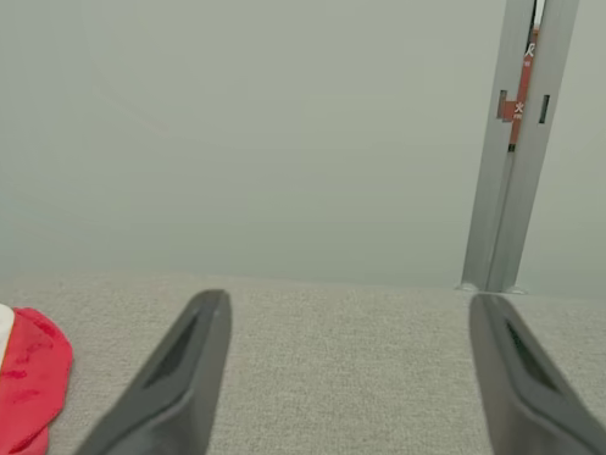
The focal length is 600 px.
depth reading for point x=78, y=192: 80.9 centimetres
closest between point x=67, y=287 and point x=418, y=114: point x=67, y=287
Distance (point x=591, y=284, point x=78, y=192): 71.0 centimetres
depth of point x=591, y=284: 80.3 centimetres
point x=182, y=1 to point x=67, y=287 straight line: 38.9 centimetres
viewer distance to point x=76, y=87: 76.2 centimetres
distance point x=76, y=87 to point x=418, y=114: 42.6 centimetres
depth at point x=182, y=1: 72.0 centimetres
